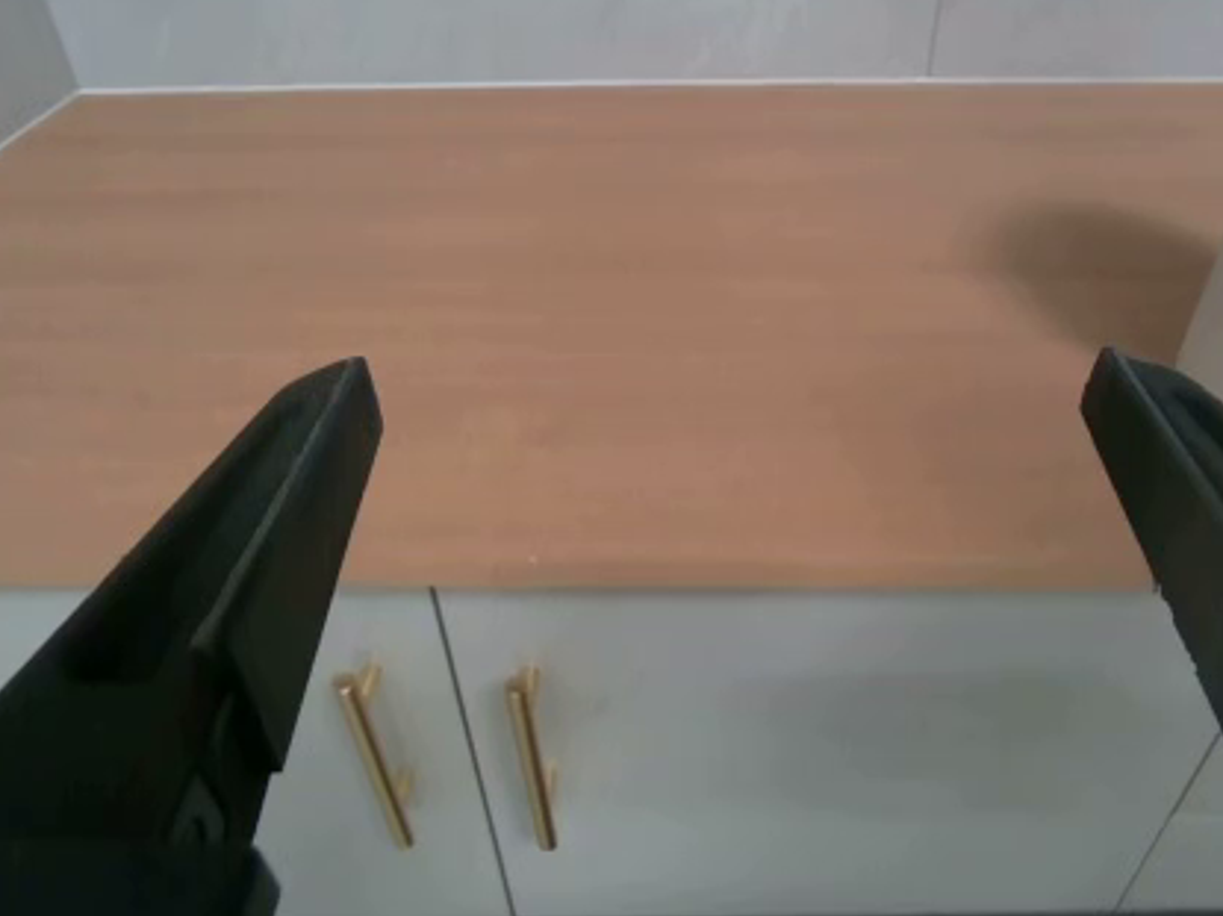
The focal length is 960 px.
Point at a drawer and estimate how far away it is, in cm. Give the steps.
Position in the image: (882, 752)
Edges: (478, 755), (1200, 755)
Size in pixels = 1200 - 478 = 722 px
Actual size ≈ 40.1 cm
Depth = focal length * actual size / size in pixels = 960 * 40.1 / 722 = 53.3 cm
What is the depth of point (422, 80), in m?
0.886
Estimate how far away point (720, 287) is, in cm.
58.1
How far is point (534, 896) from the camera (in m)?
0.638
